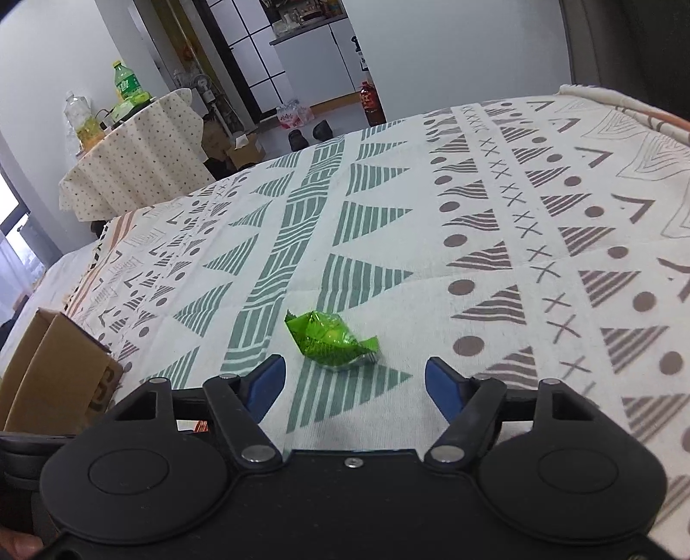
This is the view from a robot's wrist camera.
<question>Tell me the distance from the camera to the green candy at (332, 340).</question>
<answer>about 0.179 m</answer>
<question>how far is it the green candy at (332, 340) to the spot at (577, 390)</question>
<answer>about 0.140 m</answer>
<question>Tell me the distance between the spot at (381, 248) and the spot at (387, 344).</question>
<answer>about 0.096 m</answer>
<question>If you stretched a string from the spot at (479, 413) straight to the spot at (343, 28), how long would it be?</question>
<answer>about 2.717 m</answer>
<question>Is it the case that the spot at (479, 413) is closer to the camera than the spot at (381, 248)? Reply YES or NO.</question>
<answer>YES</answer>
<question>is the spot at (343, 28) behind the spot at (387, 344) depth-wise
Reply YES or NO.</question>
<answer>YES</answer>
